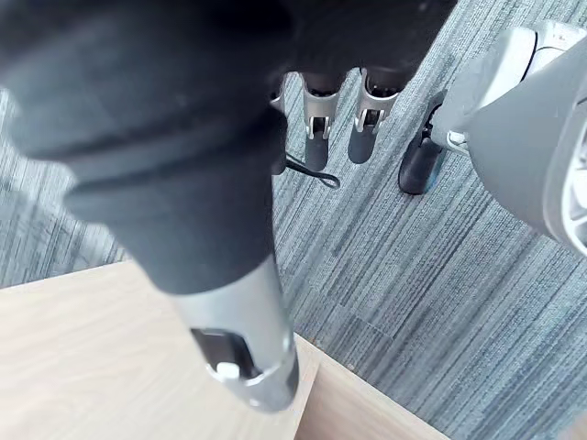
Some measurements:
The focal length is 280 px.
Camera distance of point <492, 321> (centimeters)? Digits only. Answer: 53.0
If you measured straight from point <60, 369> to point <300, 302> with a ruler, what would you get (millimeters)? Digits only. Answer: 435
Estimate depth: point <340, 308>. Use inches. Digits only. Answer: 24.1
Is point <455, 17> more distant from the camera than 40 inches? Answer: No
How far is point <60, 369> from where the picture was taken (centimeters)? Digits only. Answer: 30.8
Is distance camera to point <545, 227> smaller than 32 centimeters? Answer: Yes
